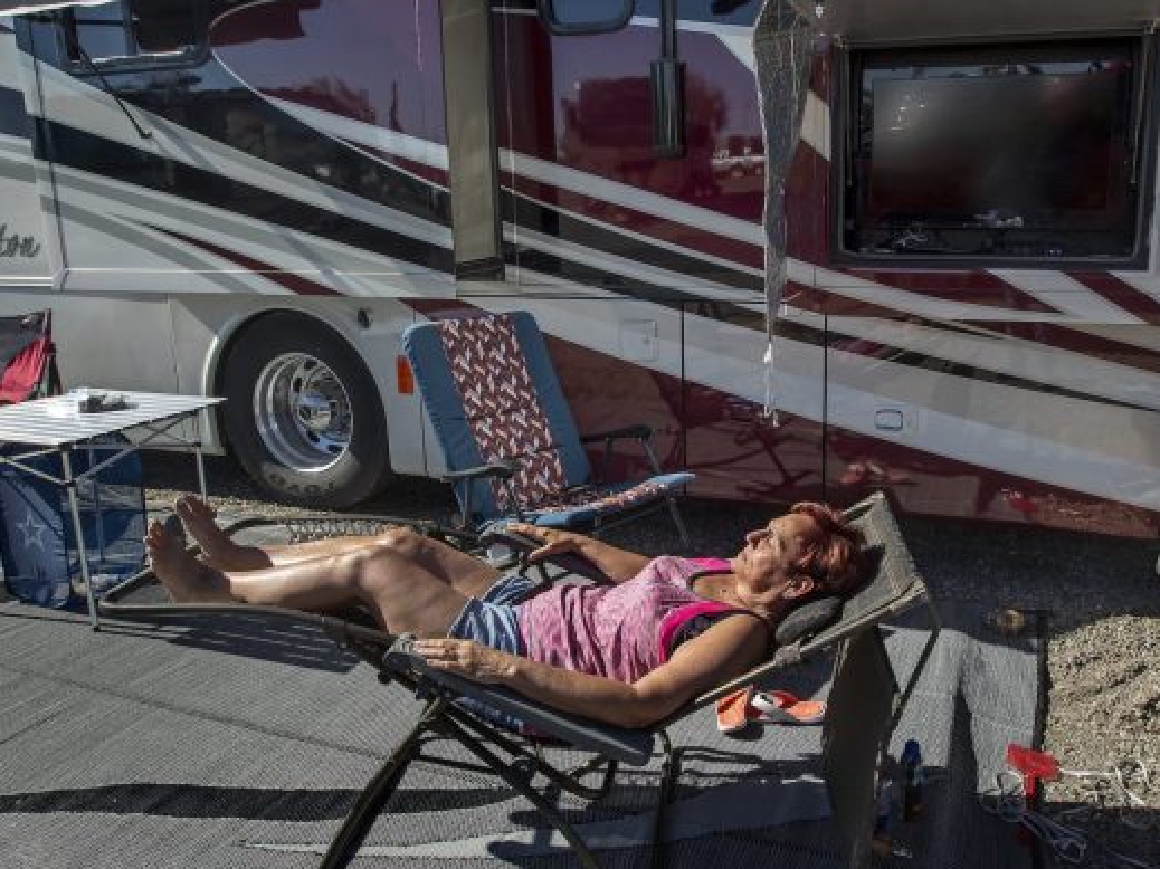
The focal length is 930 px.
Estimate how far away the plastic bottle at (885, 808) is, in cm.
214.8
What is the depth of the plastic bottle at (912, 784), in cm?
218.6
